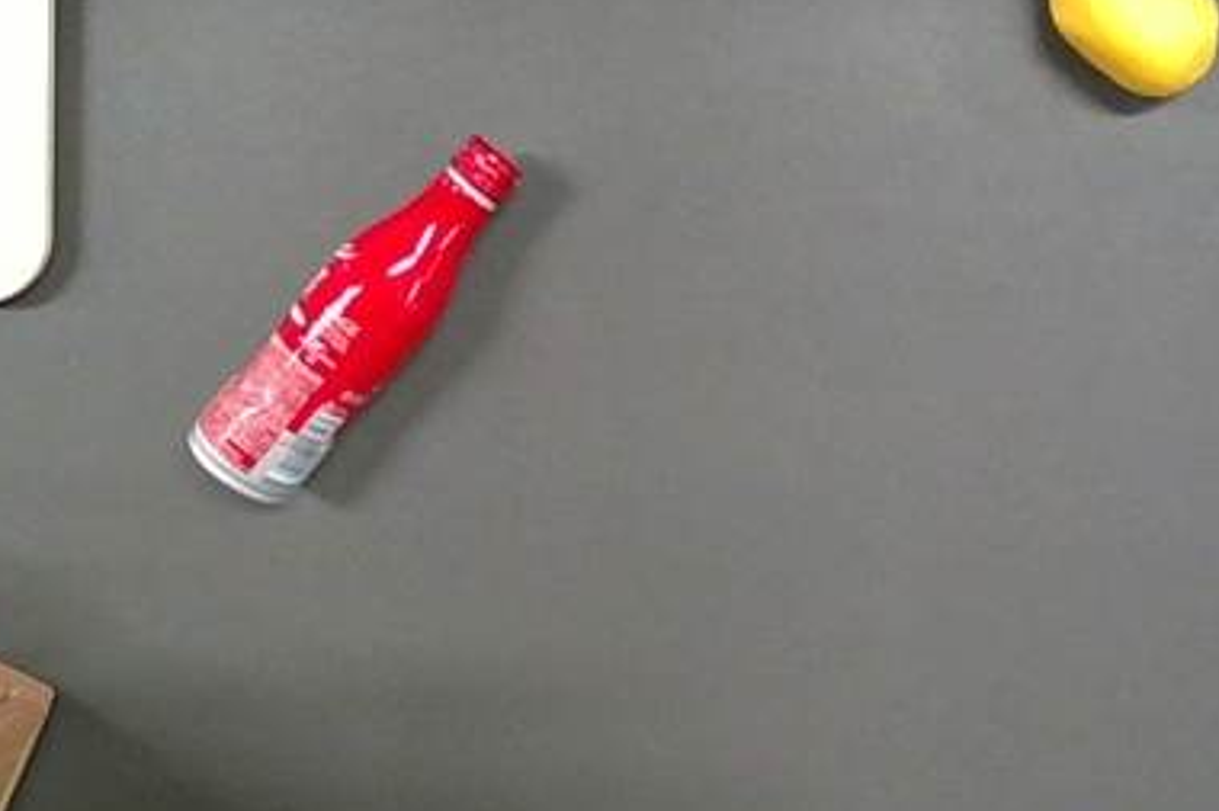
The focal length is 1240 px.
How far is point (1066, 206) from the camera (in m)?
0.570
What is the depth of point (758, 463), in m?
0.584
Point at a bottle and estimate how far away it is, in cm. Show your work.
Position in the image: (380, 296)
Edges: (221, 483), (499, 155)
Span in the image = sqrt((499 - 221)**2 + (483 - 155)**2) = 430 px
Actual span ~ 18.7 cm
Distance from the camera = focal length * actual span / span in the image = 1240 * 18.7 / 430 = 53.9 cm
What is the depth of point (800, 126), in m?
0.567
